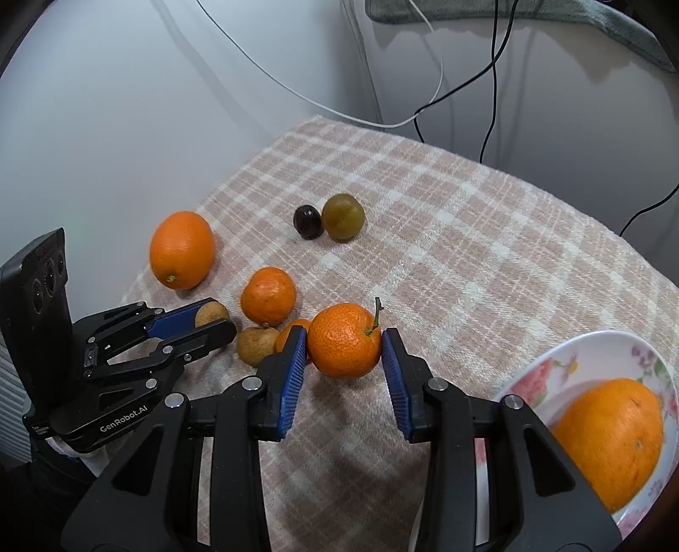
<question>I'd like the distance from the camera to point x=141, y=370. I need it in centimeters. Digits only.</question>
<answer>10.4</answer>
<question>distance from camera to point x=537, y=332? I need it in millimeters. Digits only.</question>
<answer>122</answer>
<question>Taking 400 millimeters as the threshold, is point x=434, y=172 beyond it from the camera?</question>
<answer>no</answer>
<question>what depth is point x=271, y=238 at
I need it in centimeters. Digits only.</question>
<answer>22.4</answer>
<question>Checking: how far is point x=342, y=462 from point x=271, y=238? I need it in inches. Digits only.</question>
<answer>7.2</answer>
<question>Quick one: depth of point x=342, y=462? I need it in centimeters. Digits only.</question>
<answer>11.7</answer>
